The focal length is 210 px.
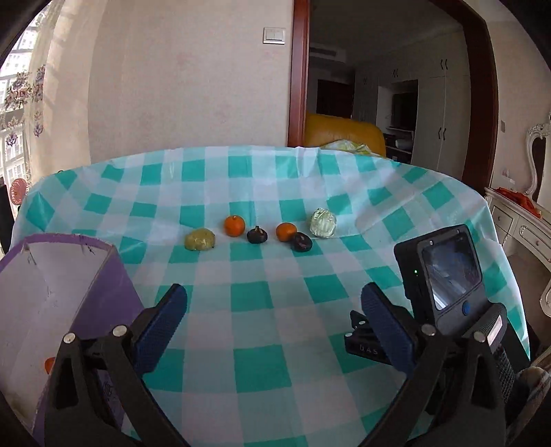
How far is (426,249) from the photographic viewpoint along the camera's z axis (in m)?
0.127

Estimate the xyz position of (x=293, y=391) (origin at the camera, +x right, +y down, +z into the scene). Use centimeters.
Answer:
(1.9, 16.6, 16.6)

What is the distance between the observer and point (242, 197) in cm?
46.8

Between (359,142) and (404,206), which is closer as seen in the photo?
(404,206)

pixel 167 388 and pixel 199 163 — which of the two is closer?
pixel 167 388

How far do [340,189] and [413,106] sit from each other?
2.757 metres

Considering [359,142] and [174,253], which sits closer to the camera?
[174,253]

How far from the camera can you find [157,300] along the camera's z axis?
260mm

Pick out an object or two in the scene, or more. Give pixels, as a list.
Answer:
- purple box (69,295)

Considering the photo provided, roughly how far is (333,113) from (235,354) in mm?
4792

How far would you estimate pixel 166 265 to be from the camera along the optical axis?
1.093ft

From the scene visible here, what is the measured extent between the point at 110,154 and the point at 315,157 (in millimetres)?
851

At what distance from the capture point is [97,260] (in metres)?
0.189

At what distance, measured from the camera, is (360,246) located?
41.5cm

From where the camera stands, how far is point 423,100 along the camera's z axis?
1639 millimetres

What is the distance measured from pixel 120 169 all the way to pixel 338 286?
1.861 feet

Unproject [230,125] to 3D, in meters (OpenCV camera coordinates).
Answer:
(-0.180, -0.415, 0.789)

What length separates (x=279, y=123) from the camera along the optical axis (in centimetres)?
79.9
